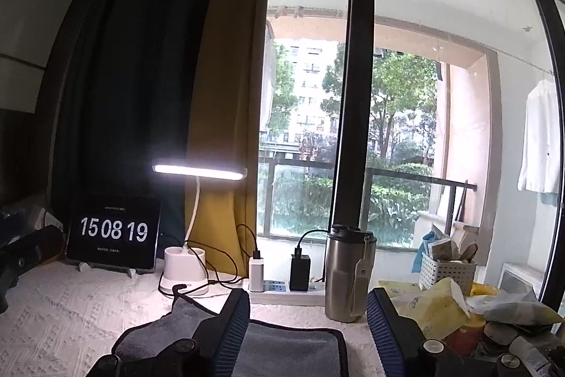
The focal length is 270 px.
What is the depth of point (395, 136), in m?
2.32
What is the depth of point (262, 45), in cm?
48.0
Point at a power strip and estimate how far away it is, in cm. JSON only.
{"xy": [284, 288], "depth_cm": 53.8}
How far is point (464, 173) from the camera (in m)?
2.25
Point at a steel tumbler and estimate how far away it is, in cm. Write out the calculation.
Pixel: (349, 273)
Opposite edges: (326, 272), (370, 276)
Span in pixels = √((370 − 326)² + (276 − 272)²) = 44 px
Physical span ≈ 7.7 cm
Depth = focal length × physical span ÷ span in pixels = 270 × 7.7 ÷ 44 = 47.2 cm
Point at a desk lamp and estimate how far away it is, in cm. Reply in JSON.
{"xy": [187, 268], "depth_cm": 53.3}
